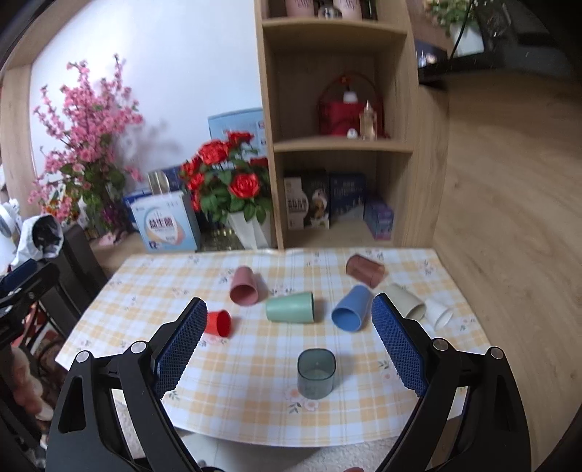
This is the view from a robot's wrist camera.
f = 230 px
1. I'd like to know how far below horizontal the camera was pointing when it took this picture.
30°
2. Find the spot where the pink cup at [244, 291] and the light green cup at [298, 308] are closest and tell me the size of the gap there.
0.056 m
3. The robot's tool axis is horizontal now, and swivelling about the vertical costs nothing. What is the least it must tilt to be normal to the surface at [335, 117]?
6°
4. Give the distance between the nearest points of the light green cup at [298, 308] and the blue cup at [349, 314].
0.041 m
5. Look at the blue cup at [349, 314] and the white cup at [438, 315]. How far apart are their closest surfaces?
0.135 m
